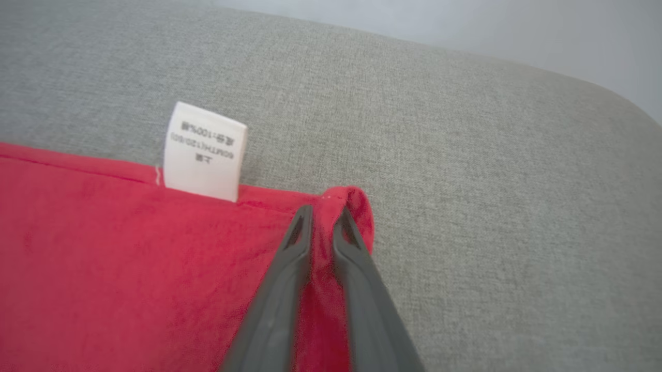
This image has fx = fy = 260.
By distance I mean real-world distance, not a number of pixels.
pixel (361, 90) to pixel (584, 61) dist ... 0.37 m
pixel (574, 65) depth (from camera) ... 0.33 m
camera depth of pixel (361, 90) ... 0.17 m
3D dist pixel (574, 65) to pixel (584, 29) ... 0.05 m
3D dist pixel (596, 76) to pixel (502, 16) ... 0.17 m
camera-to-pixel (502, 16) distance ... 0.29 m
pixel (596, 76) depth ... 0.33 m
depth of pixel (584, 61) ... 0.32 m
